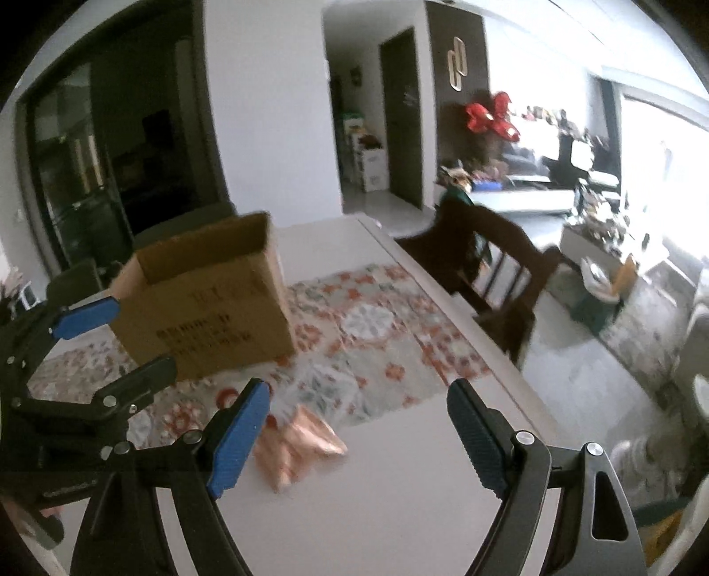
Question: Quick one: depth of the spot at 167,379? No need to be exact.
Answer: Roughly 0.11 m.

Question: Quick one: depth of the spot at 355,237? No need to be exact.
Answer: Roughly 0.61 m.

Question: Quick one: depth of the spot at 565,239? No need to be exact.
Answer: Roughly 1.47 m.

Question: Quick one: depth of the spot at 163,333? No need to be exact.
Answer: Roughly 0.26 m.

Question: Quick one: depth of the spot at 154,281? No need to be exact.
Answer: Roughly 0.35 m.

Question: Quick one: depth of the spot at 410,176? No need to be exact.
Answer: Roughly 2.84 m.

